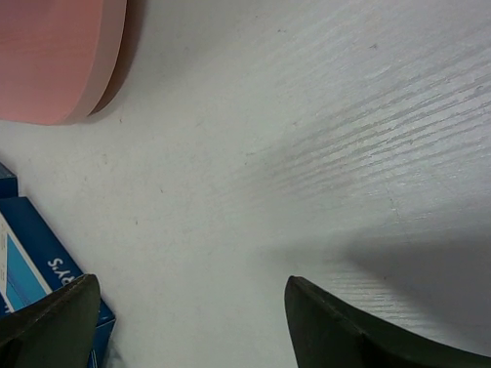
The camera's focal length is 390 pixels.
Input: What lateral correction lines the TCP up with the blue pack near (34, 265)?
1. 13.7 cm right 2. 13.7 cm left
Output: 2. 13.7 cm left
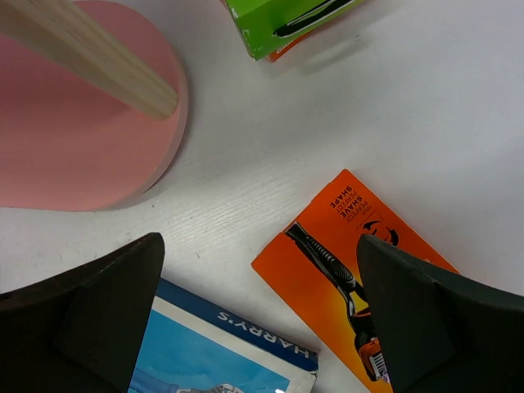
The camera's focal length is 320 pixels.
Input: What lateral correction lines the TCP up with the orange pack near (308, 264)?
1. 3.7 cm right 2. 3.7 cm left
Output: 1. 3.7 cm right
